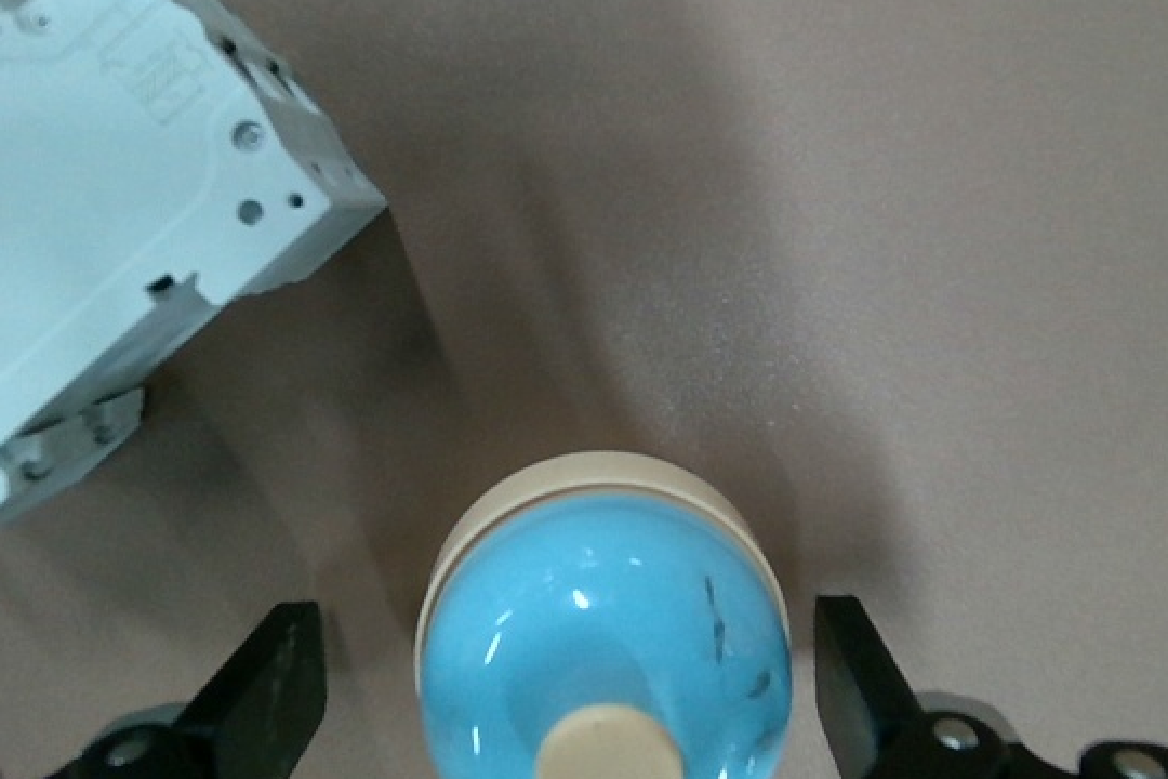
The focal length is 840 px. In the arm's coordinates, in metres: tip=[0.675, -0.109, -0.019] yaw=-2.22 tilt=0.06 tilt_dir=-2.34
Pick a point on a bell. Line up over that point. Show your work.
Bell: at (608, 641)
Spot straight below the gripper: (568, 613)
Gap right in the image: about 0.006 m
Gap up in the image: about 0.021 m (measured in the arm's xy plane; from this camera angle, the point appears below the landing spot)
Image right, in the arm's axes = (cos(yaw), sin(yaw)) = (cos(-2.22), sin(-2.22)) = (-0.605, -0.797)
Image up, in the arm's axes = (-sin(yaw), cos(yaw)) = (0.797, -0.605)
Move = gap right * image right + gap up * image up = 0.006 * (-0.605, -0.797) + 0.021 * (0.797, -0.605) = (0.013, -0.017) m
Target = tip + move = (0.675, -0.109) + (0.013, -0.017) = (0.688, -0.126) m
Length of the move = sqrt(0.013^2 + (-0.017)^2) = 0.021 m
Already lined up (within 0.02 m)? 0.021 >= 0.02, so no
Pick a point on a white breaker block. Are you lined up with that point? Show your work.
White breaker block: at (100, 265)
Spot straight below the gripper: (568, 613)
Gap right in the image: about -0.057 m
Gap up in the image: about 0.073 m
Image right, in the arm's axes = (cos(yaw), sin(yaw)) = (cos(-2.22), sin(-2.22)) = (-0.605, -0.797)
Image up, in the arm's axes = (-sin(yaw), cos(yaw)) = (0.797, -0.605)
Move = gap right * image right + gap up * image up = -0.057 * (-0.605, -0.797) + 0.073 * (0.797, -0.605) = (0.093, 0.001) m
Target = tip + move = (0.675, -0.109) + (0.093, 0.001) = (0.768, -0.108) m
Length of the move = sqrt(0.093^2 + 0.001^2) = 0.093 m
Lined up (within 0.02 m)? 0.093 >= 0.02, so no
